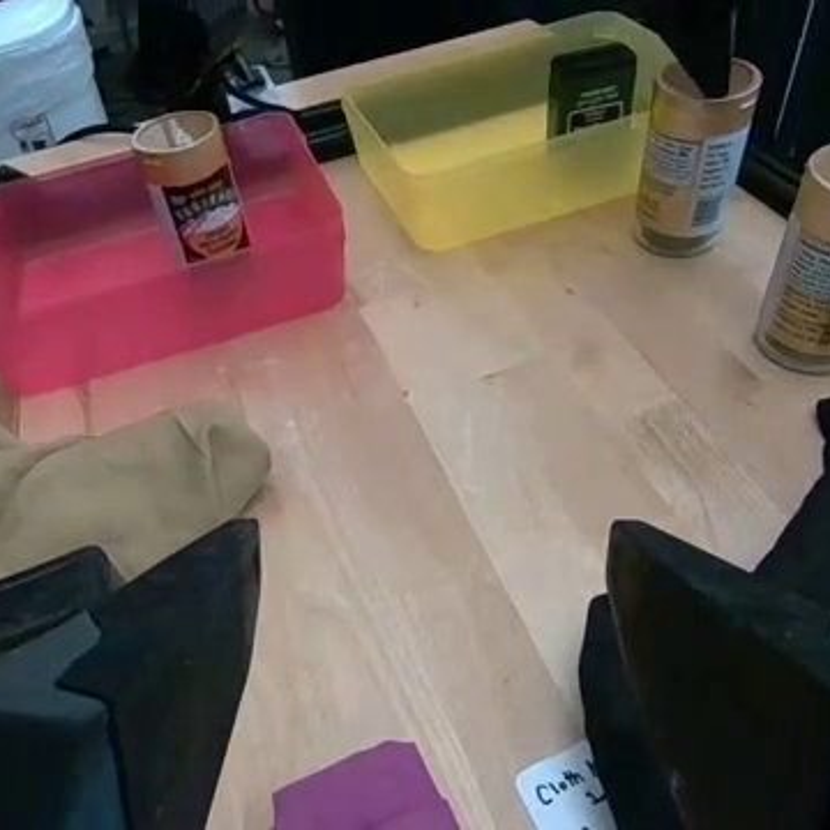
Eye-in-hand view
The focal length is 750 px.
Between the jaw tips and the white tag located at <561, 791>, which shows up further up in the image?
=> the jaw tips
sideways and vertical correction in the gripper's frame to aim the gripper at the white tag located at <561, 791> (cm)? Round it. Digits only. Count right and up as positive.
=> (+7, -18)
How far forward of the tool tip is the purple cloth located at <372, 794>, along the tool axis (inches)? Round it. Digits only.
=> 5
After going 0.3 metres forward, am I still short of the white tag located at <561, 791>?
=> no
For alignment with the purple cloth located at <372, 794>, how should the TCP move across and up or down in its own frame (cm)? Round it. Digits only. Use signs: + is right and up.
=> (-1, -17)
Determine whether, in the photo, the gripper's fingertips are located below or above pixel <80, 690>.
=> above
